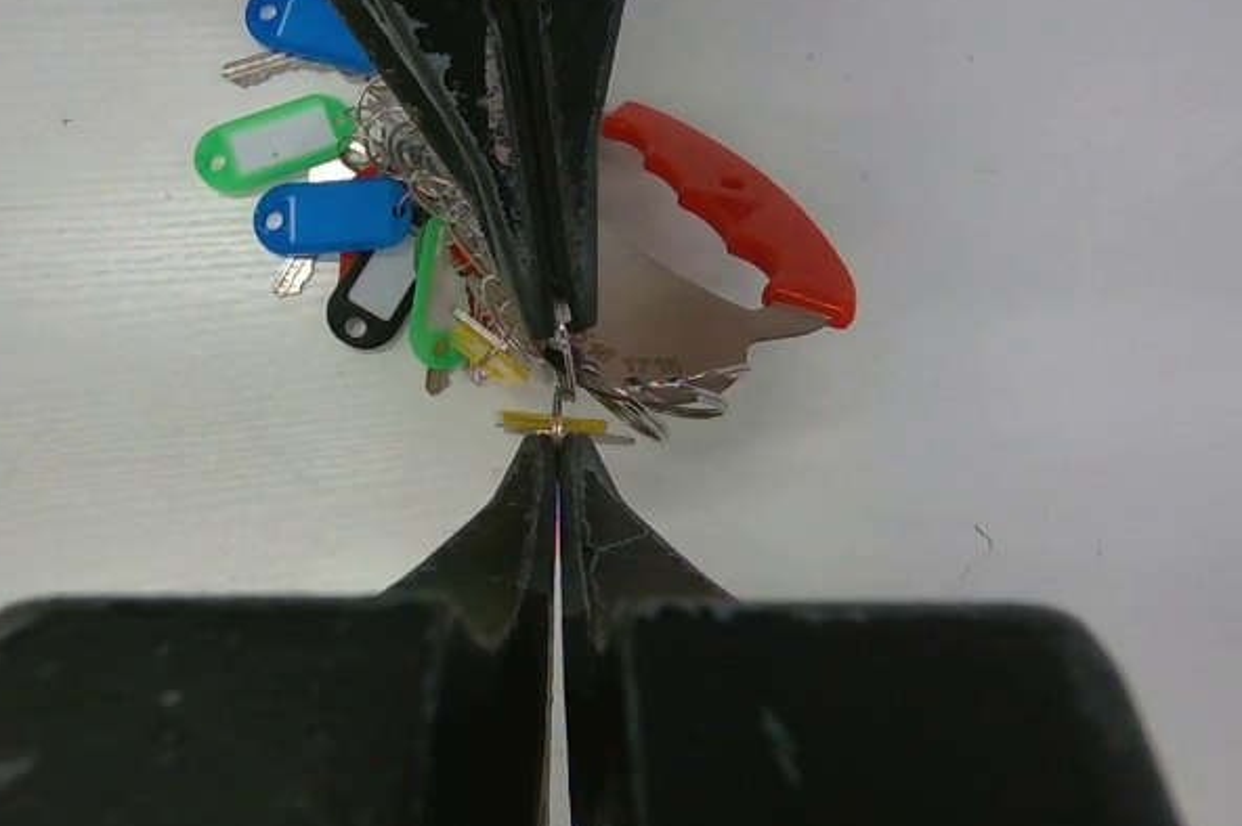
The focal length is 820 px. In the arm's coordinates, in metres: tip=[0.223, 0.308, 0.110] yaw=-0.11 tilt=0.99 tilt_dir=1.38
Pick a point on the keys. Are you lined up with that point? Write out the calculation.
Keys: at (309, 212)
Going straight down, the gripper lands at: (519, 444)
Error right in the picture ≈ -0.062 m
Error up in the picture ≈ 0.068 m
Picture right, in the arm's axes = (cos(yaw), sin(yaw)) = (cos(-0.11), sin(-0.11)) = (0.994, -0.110)
Picture up, in the arm's axes = (-sin(yaw), cos(yaw)) = (0.110, 0.994)
Move = error right × picture right + error up × picture up = -0.062 × (0.994, -0.110) + 0.068 × (0.110, 0.994) = (-0.054, 0.074) m
Goal = tip + move = (0.223, 0.308) + (-0.054, 0.074) = (0.169, 0.382) m
Length of the move = √((-0.054)² + 0.074²) = 0.092 m
Lined up (within 0.02 m)? 0.092 ≥ 0.02, so no
